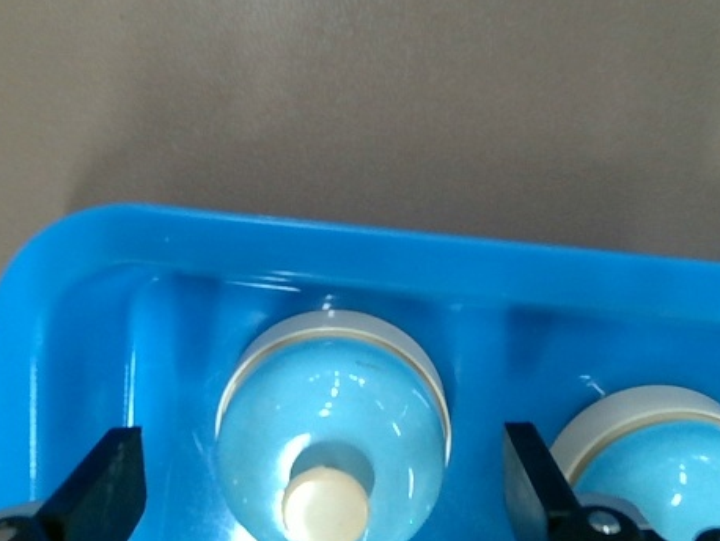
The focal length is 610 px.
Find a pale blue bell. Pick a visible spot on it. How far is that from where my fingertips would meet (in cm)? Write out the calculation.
Where the fingertips would meet: at (323, 434), depth ≈ 16.4 cm
Pale blue bell: at (332, 423), depth ≈ 13.4 cm
Forward = object depth - fingertip depth = 13.4 - 16.4 = -3.0 cm
Right of the fingertips ≈ 0.4 cm
Down from the fingertips ≈ -1.3 cm
Distance = √(forward² + right² + down²) = √((-3.0)² + 0.4² + (-1.3)²) = 3.3 cm
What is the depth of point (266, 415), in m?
0.135
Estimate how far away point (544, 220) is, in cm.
16.9
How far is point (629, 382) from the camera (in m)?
0.176
